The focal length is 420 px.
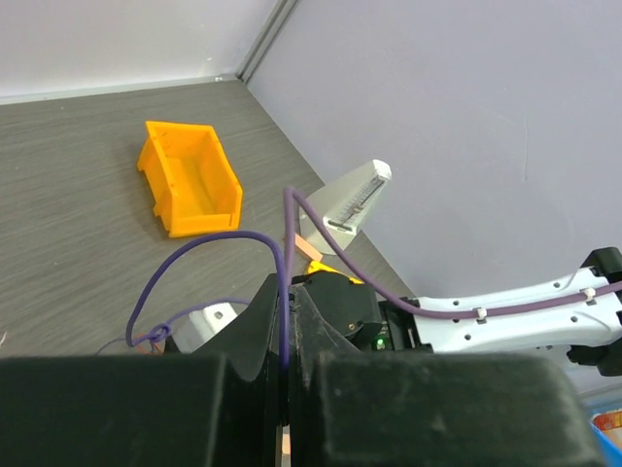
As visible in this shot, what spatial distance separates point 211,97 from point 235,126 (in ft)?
0.280

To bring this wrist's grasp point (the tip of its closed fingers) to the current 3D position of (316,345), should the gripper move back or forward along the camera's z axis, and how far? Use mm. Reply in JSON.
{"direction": "back", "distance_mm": 65}

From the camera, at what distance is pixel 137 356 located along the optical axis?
33 millimetres

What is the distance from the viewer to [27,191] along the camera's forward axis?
54.9cm

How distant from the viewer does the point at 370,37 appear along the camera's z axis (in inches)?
32.94

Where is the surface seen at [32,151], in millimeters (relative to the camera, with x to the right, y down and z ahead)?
(-401, -118, 584)

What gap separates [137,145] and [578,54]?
728 millimetres

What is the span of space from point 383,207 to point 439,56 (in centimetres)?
32.4

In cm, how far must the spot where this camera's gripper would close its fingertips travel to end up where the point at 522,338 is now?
31.3

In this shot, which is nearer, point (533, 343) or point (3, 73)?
point (533, 343)

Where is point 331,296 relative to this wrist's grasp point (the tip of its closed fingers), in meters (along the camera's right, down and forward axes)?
(0.025, 0.030, 0.181)

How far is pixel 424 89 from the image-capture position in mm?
816

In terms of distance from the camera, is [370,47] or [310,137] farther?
[310,137]

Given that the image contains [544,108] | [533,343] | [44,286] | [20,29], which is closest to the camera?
[533,343]

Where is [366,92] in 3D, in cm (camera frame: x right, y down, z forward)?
(11.6, -29.3, 88.1)

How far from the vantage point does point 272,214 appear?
802 mm

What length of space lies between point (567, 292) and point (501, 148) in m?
0.457

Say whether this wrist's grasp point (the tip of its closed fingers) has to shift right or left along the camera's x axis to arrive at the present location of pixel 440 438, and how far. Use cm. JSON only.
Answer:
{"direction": "right", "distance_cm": 1.9}

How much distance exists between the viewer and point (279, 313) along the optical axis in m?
0.104

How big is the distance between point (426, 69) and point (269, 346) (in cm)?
82.3

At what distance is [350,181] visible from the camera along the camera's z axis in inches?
29.65

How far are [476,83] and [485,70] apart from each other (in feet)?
0.081

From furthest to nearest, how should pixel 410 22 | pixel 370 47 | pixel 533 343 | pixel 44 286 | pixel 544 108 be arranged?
1. pixel 370 47
2. pixel 410 22
3. pixel 544 108
4. pixel 44 286
5. pixel 533 343

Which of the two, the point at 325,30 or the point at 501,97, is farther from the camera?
the point at 325,30

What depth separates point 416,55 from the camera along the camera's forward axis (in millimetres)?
803

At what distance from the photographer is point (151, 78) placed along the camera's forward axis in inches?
31.84

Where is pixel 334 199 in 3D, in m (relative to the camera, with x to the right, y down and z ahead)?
(0.043, -0.061, 0.772)
